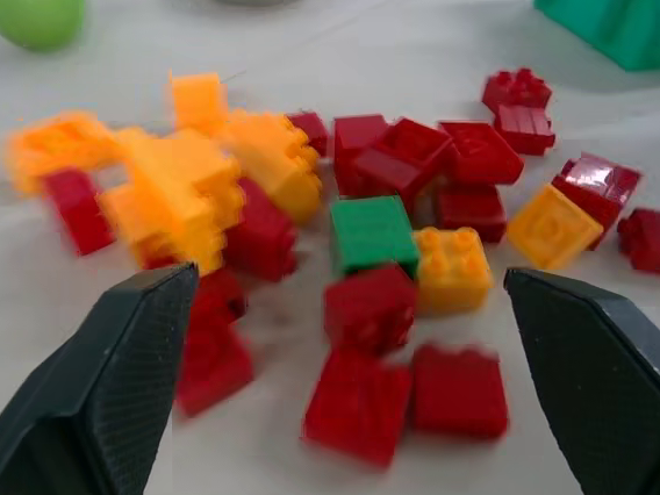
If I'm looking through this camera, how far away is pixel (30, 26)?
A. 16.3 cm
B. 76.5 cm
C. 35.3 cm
C
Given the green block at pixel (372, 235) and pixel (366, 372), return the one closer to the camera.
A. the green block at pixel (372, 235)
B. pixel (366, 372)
B
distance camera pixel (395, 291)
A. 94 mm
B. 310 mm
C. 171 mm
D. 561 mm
C
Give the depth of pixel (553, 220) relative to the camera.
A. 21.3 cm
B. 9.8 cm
A
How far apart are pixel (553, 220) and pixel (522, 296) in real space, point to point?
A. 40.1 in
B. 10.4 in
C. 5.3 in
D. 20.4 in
C
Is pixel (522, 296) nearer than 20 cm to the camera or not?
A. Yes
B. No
A
